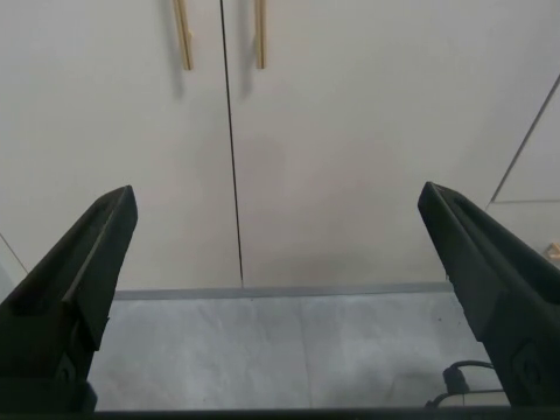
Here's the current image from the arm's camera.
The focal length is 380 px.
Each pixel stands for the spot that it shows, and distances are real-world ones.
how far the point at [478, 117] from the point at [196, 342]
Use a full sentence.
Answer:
The point at [196, 342] lies at a distance from the point at [478, 117] of about 634 mm.
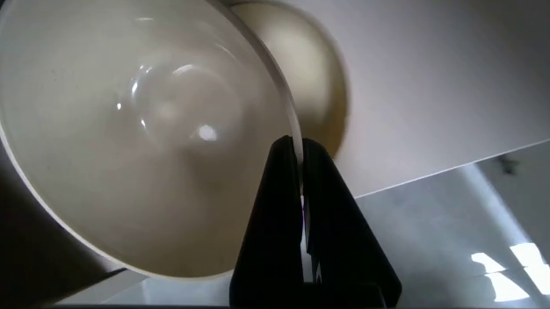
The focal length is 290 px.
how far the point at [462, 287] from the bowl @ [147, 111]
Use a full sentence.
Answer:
The bowl @ [147, 111] lies at a distance from the point at [462, 287] of about 608 mm.
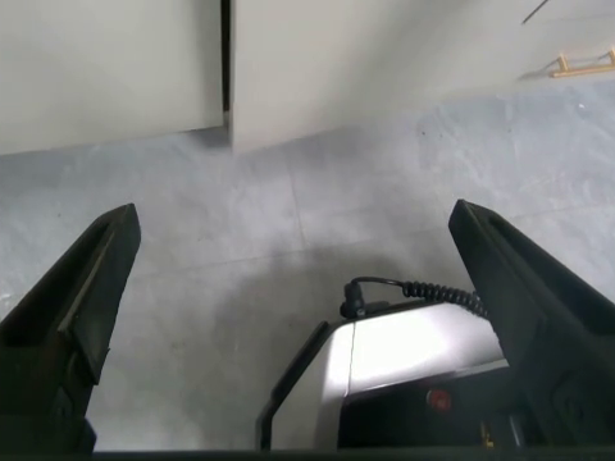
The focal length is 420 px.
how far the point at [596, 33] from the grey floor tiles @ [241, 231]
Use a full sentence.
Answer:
The grey floor tiles @ [241, 231] lies at a distance from the point at [596, 33] of about 652 mm.
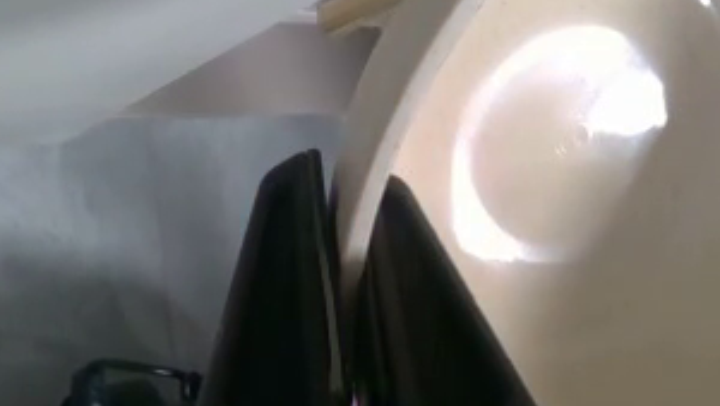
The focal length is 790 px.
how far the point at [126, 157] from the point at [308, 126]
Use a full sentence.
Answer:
The point at [308, 126] lies at a distance from the point at [126, 157] of about 224 mm.
